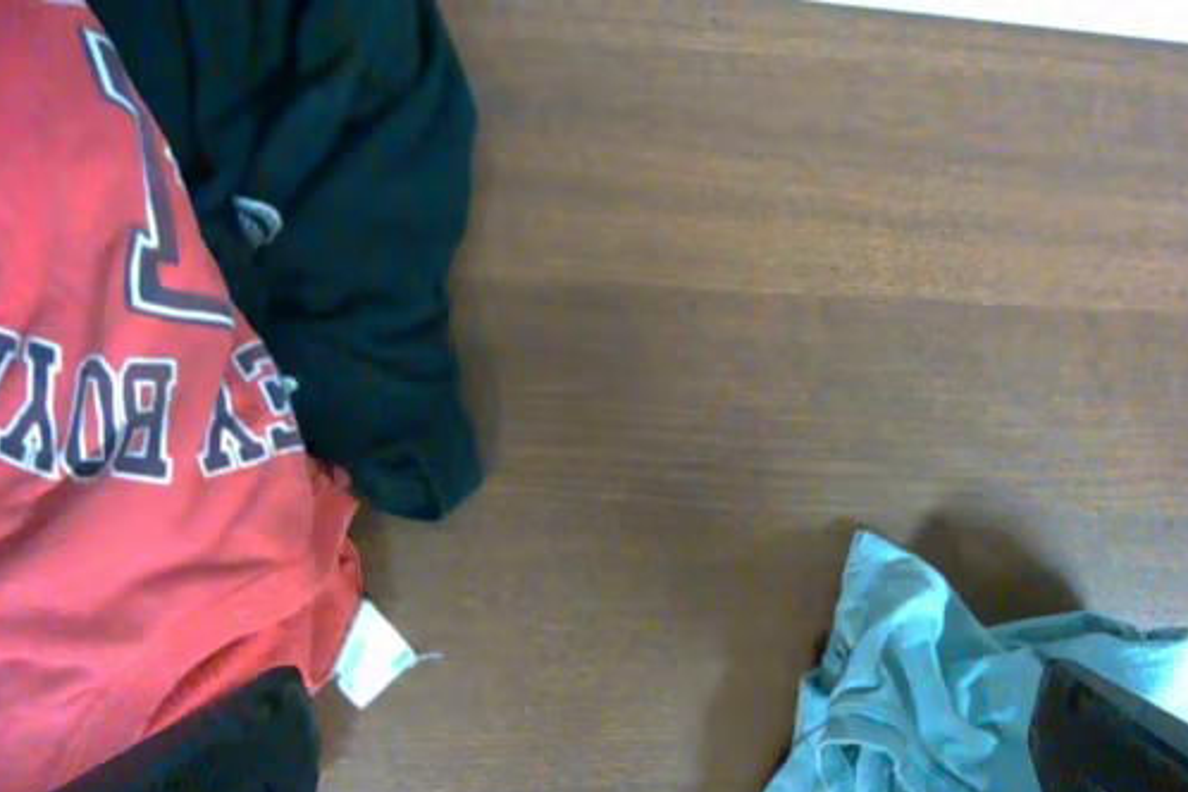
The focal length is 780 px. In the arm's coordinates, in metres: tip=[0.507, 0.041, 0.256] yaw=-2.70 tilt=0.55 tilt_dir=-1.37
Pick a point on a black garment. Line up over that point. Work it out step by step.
Black garment: pixel (304, 91)
Going straight down, the gripper lands at: (593, 546)
Offset right in the picture: about -0.118 m
Offset up in the picture: about 0.179 m
Picture right, in the arm's axes = (cos(yaw), sin(yaw)) = (cos(-2.70), sin(-2.70)) = (-0.904, -0.427)
Picture up, in the arm's axes = (-sin(yaw), cos(yaw)) = (0.427, -0.904)
Move = offset right * picture right + offset up * picture up = -0.118 * (-0.904, -0.427) + 0.179 * (0.427, -0.904) = (0.183, -0.111) m
Goal = tip + move = (0.507, 0.041) + (0.183, -0.111) = (0.690, -0.070) m
Distance to move = sqrt(0.183^2 + (-0.111)^2) = 0.214 m
Lined up before moving (within 0.02 m)? 0.214 >= 0.02, so no
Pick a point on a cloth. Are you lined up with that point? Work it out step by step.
Cloth: pixel (907, 778)
Going straight down, the gripper lands at: (593, 546)
Offset right in the picture: about 0.125 m
Offset up in the picture: about -0.089 m
Picture right, in the arm's axes = (cos(yaw), sin(yaw)) = (cos(-2.70), sin(-2.70)) = (-0.904, -0.427)
Picture up, in the arm's axes = (-sin(yaw), cos(yaw)) = (0.427, -0.904)
Move = offset right * picture right + offset up * picture up = 0.125 * (-0.904, -0.427) + (-0.089) * (0.427, -0.904) = (-0.151, 0.027) m
Goal = tip + move = (0.507, 0.041) + (-0.151, 0.027) = (0.356, 0.068) m
Distance to move = sqrt((-0.151)^2 + 0.027^2) = 0.153 m
Lined up (within 0.02 m)? 0.153 >= 0.02, so no
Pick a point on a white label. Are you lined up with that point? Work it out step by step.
White label: pixel (378, 657)
Going straight down, the gripper lands at: (593, 546)
Offset right in the picture: about -0.093 m
Offset up in the picture: about -0.048 m
Picture right, in the arm's axes = (cos(yaw), sin(yaw)) = (cos(-2.70), sin(-2.70)) = (-0.904, -0.427)
Picture up, in the arm's axes = (-sin(yaw), cos(yaw)) = (0.427, -0.904)
Move = offset right * picture right + offset up * picture up = -0.093 * (-0.904, -0.427) + (-0.048) * (0.427, -0.904) = (0.064, 0.083) m
Goal = tip + move = (0.507, 0.041) + (0.064, 0.083) = (0.571, 0.124) m
Distance to move = sqrt(0.064^2 + 0.083^2) = 0.105 m
Lined up (within 0.02 m)? 0.105 >= 0.02, so no
